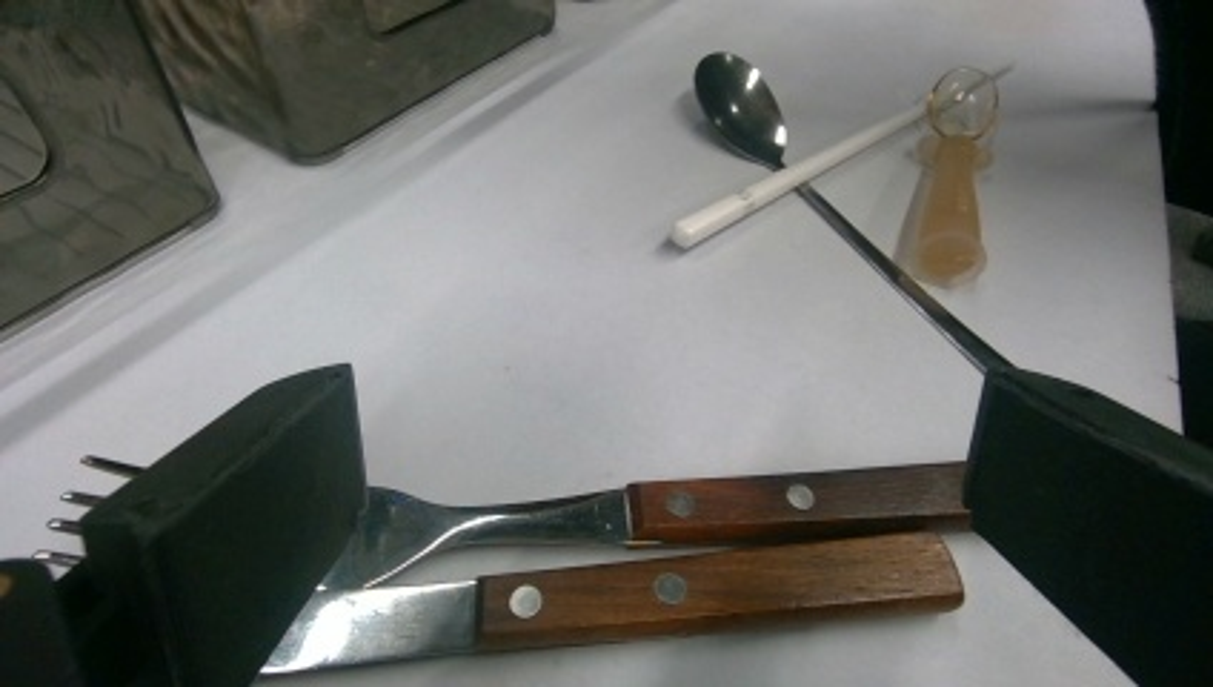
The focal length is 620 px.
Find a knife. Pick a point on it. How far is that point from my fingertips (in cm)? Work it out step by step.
Where the fingertips would meet: at (659, 384), depth ≈ 11.4 cm
Knife: at (742, 588), depth ≈ 12.0 cm
Forward = object depth − fingertip depth = 12.0 − 11.4 = 0.6 cm
Right of the fingertips ≈ 1.7 cm
Down from the fingertips ≈ 4.0 cm
Total distance = √(forward² + right² + down²) = √(0.6² + 1.7² + 4.0²) = 4.4 cm
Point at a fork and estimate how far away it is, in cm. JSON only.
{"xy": [765, 508], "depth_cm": 13.2}
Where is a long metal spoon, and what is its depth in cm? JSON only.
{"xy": [733, 93], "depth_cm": 23.5}
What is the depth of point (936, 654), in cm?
12.6
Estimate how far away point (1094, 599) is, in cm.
6.6
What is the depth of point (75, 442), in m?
0.139
